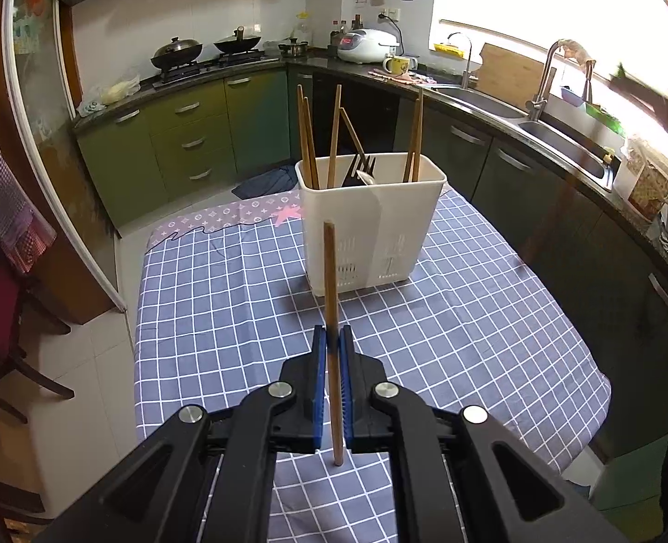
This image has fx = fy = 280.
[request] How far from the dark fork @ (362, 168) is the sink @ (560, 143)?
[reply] about 106.6 cm
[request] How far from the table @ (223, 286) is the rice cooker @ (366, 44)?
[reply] about 146.0 cm
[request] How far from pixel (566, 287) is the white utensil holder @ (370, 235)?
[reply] about 80.8 cm
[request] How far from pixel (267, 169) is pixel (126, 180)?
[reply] about 95.8 cm
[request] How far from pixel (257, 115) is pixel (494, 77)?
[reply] about 133.2 cm
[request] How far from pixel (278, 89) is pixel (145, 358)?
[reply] about 167.2 cm
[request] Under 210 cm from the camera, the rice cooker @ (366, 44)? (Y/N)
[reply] Y
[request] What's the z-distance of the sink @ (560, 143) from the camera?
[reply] about 76.7 cm
